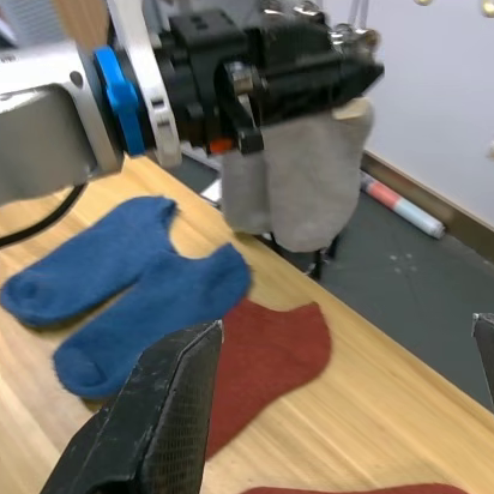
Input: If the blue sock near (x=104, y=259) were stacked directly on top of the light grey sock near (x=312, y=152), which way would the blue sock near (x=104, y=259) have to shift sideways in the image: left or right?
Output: Right.
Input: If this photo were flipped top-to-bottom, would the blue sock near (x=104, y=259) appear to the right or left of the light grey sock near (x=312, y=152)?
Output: Left.
